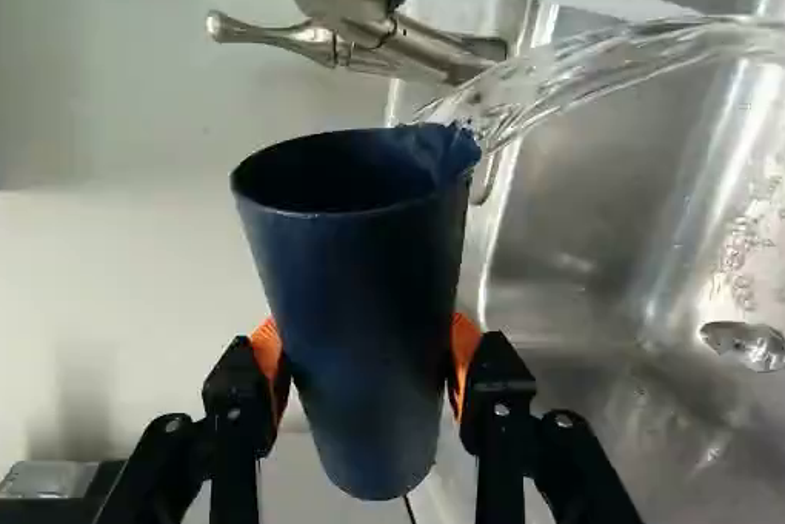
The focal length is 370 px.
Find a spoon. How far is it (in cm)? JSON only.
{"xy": [744, 344], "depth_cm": 30.7}
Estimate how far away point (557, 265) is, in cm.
36.7
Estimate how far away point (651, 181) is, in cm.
35.0
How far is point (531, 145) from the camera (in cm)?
33.8
